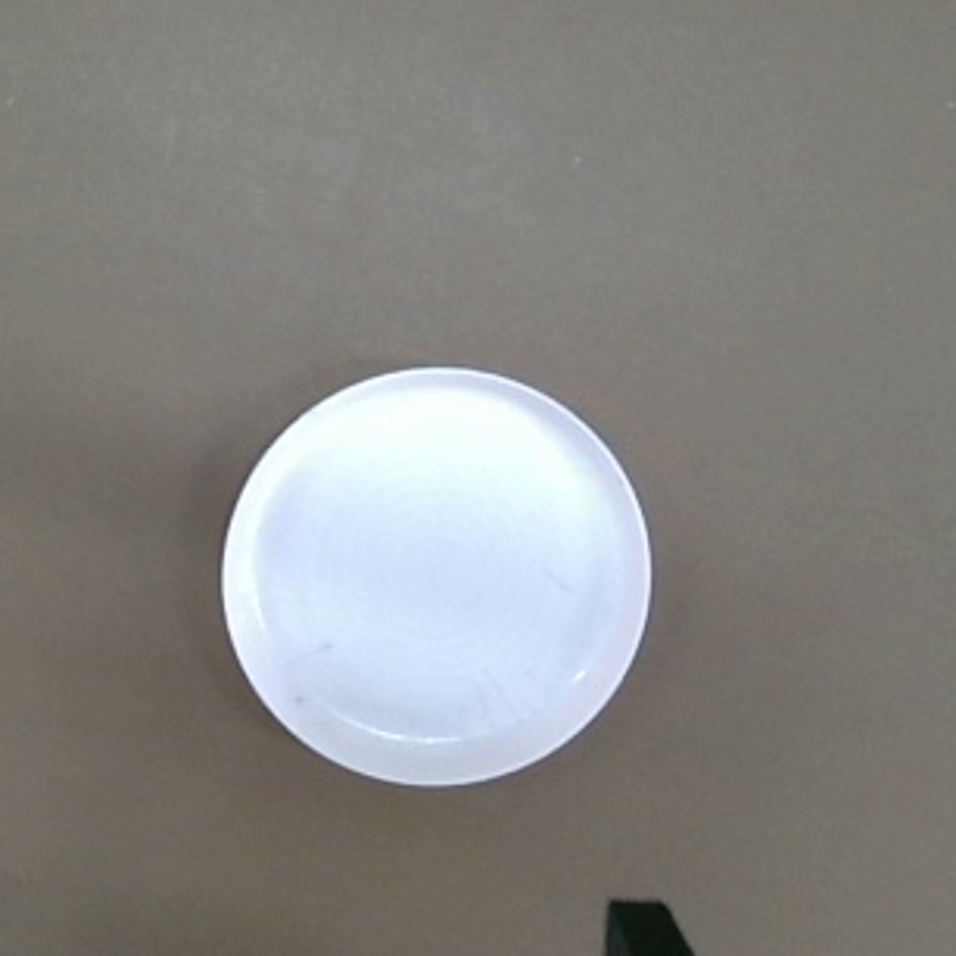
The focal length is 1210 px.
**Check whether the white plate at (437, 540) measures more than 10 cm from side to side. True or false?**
True

